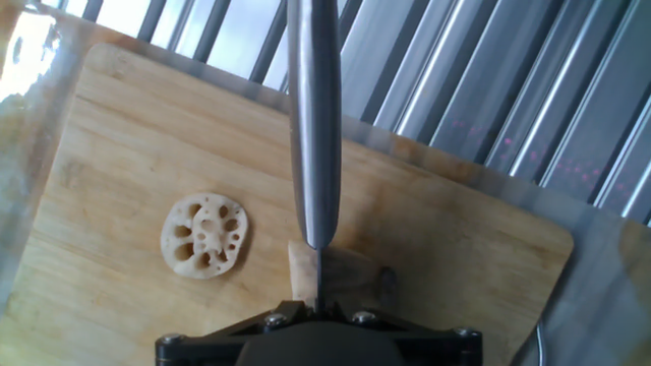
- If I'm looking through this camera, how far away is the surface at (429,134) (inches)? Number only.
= 12.3
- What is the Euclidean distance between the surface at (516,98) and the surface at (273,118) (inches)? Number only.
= 6.4
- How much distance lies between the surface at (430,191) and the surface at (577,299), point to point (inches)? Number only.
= 5.1
